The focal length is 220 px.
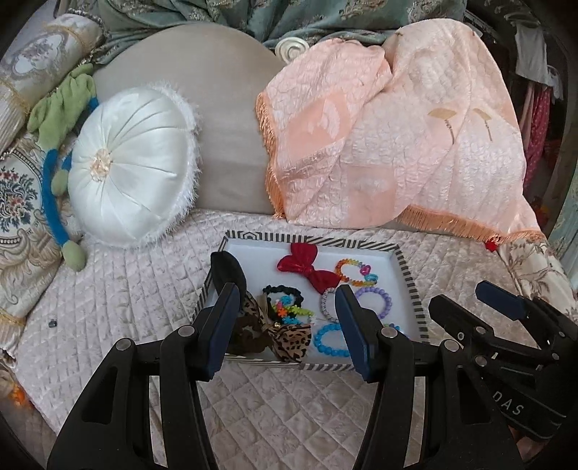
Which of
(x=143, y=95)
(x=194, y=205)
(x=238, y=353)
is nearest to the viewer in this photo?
(x=238, y=353)

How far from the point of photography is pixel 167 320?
296mm

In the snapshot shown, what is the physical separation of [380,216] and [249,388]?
1.336ft

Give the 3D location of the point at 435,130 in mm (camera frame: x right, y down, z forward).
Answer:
(322, -230, 359)

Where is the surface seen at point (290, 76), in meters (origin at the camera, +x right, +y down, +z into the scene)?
(0.009, -0.339, 0.384)

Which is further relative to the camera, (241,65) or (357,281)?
(241,65)

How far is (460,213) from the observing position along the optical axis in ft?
1.394

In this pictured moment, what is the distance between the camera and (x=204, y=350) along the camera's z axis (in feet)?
0.227

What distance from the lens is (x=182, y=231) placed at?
460 mm

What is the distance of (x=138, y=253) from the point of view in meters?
0.396

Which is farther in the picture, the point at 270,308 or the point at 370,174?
the point at 370,174

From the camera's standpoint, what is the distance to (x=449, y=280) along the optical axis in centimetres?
36.6

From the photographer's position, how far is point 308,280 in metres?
0.366

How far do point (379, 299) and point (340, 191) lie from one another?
0.239 m

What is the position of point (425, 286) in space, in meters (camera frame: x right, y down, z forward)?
(0.267, 0.094, 0.361)

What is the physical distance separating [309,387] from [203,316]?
223 mm

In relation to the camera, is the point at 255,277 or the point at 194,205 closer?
the point at 255,277

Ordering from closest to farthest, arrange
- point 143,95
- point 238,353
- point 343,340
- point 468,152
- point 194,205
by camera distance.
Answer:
point 238,353, point 343,340, point 143,95, point 468,152, point 194,205

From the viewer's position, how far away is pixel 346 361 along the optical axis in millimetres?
259

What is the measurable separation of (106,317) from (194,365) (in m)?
0.362

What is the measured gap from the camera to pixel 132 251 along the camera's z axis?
0.400 metres

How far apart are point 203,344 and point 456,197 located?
21.98 inches

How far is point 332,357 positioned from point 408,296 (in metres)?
0.168
